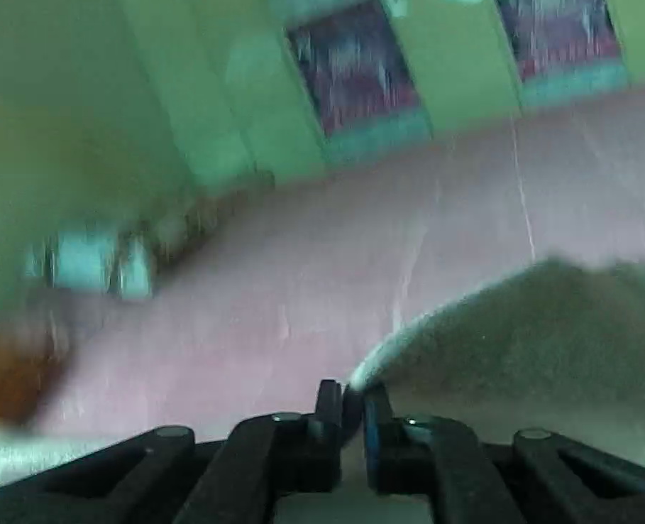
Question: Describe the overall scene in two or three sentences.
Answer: A dark two-fingered gripper at the bottom of the view pinches the edge of a soft, grey-green piece of material. Behind it is a broad pinkish surface with a few pale lines, and a green wall-like area with two dark, framed rectangles runs along the top. The picture is tilted and blurry, with some indistinct objects on the left.

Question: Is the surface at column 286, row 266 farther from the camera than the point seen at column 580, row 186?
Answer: yes

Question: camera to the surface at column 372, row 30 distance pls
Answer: 173.2 centimetres or so.

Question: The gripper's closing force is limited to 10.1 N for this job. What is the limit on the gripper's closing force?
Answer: 10.1 N

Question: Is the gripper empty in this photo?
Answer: No, it is holding the edge of a soft piece of material.

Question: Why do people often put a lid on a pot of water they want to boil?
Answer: The lid traps heat, so the water boils sooner.

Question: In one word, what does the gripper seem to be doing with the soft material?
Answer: Lifting

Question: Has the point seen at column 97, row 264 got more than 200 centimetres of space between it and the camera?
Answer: no

